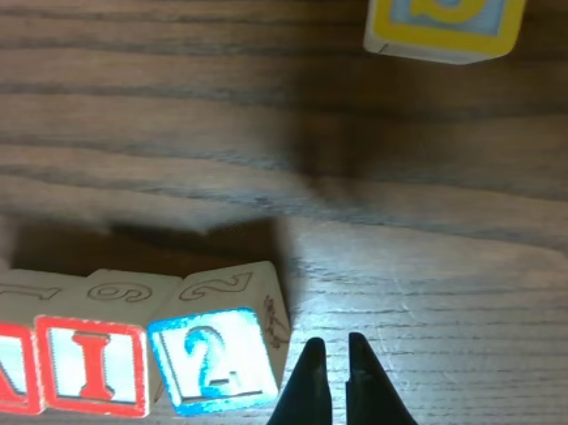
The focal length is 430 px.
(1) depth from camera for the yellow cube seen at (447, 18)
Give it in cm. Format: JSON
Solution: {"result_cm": 8.3}
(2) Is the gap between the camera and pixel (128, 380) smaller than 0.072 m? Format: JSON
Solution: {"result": false}
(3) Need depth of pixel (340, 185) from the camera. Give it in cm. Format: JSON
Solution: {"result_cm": 12.6}
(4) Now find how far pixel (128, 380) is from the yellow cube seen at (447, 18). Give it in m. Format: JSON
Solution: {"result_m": 0.117}
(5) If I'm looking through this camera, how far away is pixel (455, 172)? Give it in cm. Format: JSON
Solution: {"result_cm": 12.0}
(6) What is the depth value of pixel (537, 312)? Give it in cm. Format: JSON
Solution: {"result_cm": 12.7}
